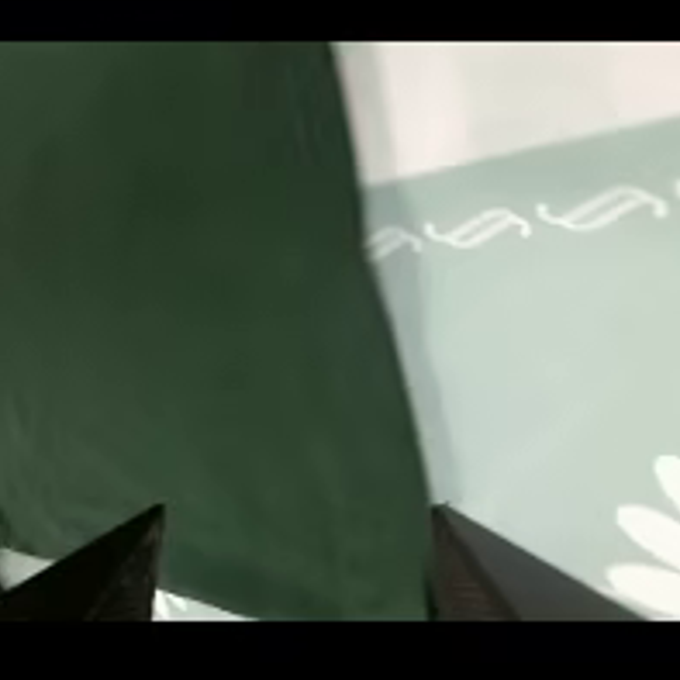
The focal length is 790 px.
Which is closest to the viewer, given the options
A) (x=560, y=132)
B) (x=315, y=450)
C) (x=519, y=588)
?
(x=519, y=588)

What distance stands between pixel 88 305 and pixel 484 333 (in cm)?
18.7

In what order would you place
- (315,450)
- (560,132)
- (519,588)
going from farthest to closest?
(315,450) > (560,132) > (519,588)

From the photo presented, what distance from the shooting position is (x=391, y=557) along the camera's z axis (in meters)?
0.300

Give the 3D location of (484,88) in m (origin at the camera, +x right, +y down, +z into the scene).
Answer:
(0.039, -0.069, 0.223)

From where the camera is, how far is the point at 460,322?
0.251 metres

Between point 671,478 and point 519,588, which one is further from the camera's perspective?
point 671,478

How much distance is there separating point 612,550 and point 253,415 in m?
0.142

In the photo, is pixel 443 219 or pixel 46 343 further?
pixel 46 343

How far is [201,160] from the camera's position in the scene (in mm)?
290

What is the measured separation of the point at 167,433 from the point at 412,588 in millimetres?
125

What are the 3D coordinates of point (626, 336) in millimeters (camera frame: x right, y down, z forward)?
(78, -1, 222)

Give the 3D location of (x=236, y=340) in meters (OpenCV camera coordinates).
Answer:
(-0.041, 0.000, 0.308)

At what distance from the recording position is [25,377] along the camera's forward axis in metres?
0.386

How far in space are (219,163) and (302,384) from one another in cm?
8.6

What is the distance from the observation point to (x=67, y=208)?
13.43 inches

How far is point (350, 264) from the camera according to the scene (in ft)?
0.879

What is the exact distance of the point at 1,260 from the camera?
375mm

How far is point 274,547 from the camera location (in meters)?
0.329

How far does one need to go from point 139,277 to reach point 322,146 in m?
0.110

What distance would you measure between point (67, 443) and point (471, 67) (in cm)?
26.7

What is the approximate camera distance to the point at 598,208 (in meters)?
0.216

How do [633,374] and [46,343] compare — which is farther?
[46,343]
